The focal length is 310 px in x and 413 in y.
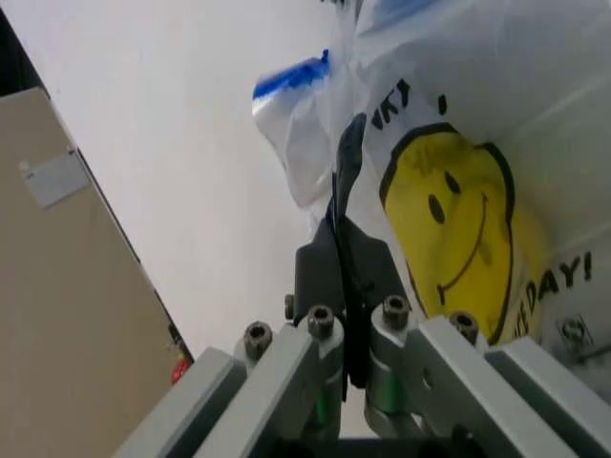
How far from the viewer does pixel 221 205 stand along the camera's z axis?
1.732 ft

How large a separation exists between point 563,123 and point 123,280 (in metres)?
2.203

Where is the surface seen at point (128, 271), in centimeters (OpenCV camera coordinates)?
(-112.4, 19.5, 199.1)

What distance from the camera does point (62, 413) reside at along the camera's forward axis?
5.199ft

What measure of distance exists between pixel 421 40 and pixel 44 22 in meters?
0.832

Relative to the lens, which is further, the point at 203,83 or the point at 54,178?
the point at 54,178

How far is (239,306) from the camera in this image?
1.967 feet

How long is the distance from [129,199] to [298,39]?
569 mm

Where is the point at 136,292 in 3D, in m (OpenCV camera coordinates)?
(-1.069, 0.296, 1.992)

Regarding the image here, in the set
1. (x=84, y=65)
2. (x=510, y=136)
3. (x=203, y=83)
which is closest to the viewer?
(x=510, y=136)

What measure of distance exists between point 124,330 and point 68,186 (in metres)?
0.748

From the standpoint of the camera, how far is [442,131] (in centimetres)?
25.7

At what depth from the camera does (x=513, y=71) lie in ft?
0.751

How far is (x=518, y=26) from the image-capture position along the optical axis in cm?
21.5

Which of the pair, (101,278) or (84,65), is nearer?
(84,65)

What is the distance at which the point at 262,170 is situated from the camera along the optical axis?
0.448 metres

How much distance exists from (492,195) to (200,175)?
437mm

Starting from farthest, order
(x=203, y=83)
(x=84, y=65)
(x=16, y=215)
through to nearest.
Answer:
(x=16, y=215) → (x=84, y=65) → (x=203, y=83)

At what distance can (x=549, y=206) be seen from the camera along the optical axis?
25.1 cm

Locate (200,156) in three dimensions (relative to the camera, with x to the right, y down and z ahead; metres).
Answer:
(-0.170, -0.094, 0.518)

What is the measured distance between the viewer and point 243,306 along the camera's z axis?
1.930ft

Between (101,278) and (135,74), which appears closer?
(135,74)

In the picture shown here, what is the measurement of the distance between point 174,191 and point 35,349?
62.24 inches
